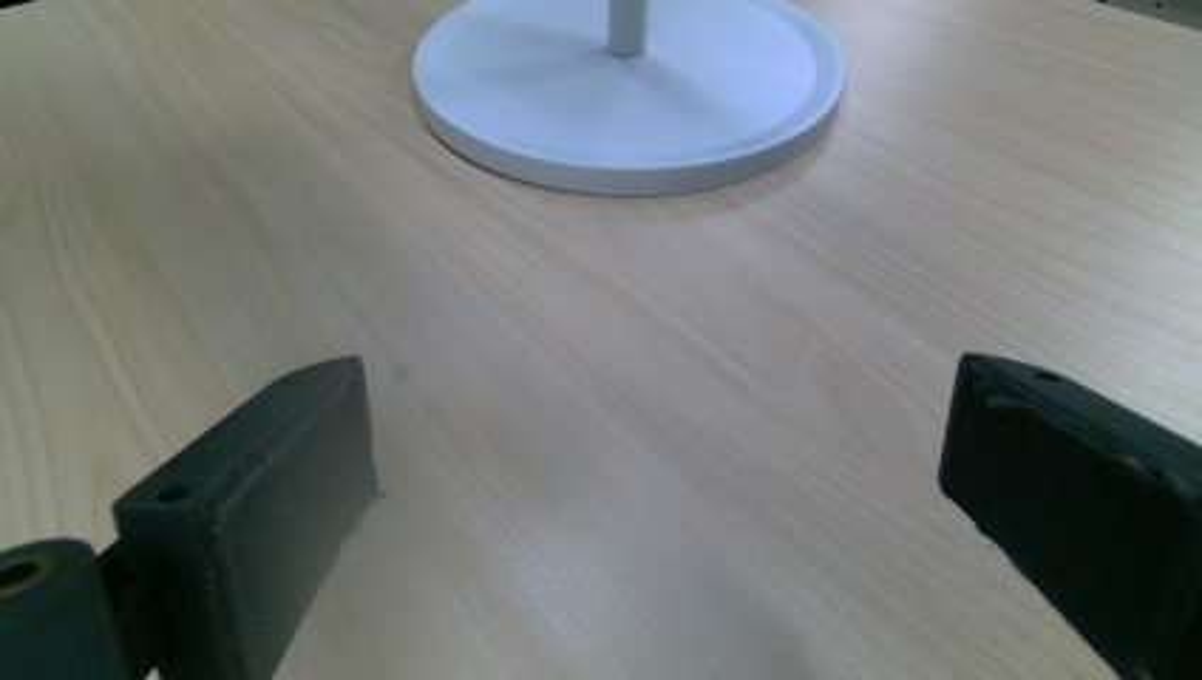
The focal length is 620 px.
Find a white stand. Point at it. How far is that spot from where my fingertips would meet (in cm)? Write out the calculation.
Where the fingertips would meet: at (648, 375), depth ≈ 11.2 cm
White stand: at (673, 111), depth ≈ 26.6 cm
Ahead = object depth - fingertip depth = 26.6 - 11.2 = 15.4 cm
Right of the fingertips ≈ 2.3 cm
Down from the fingertips ≈ -10.5 cm
Total distance = √(ahead² + right² + down²) = √(15.4² + 2.3² + (-10.5)²) = 18.8 cm
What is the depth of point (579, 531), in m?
0.155
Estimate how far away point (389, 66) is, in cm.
31.9
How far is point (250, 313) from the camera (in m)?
0.205
